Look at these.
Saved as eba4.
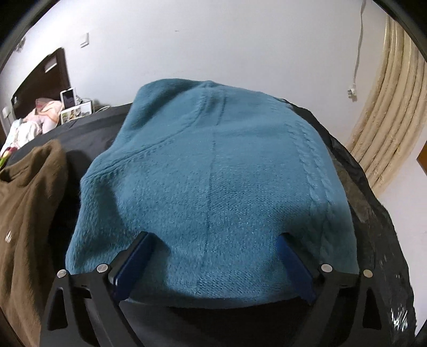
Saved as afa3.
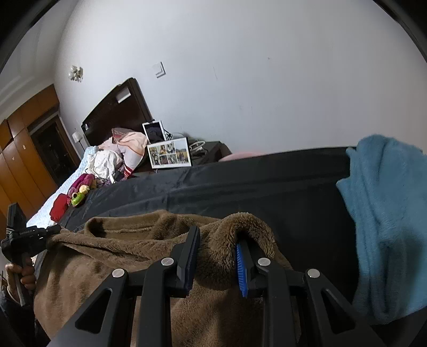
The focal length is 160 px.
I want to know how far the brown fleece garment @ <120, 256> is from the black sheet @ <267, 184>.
25.7 cm

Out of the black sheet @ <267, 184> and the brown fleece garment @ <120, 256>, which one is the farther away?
the black sheet

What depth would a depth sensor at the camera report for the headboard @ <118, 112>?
116.1 cm

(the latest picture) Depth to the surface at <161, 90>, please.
87.9 cm

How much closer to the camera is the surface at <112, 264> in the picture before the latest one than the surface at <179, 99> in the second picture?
80.9 cm

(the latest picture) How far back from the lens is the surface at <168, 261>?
7.7 cm

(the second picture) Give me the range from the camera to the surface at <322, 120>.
59.3 cm

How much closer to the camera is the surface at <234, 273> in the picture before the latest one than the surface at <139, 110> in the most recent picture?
94.5 cm

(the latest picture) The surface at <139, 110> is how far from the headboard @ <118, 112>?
33.9 cm

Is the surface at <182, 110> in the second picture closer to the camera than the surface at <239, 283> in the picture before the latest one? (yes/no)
no

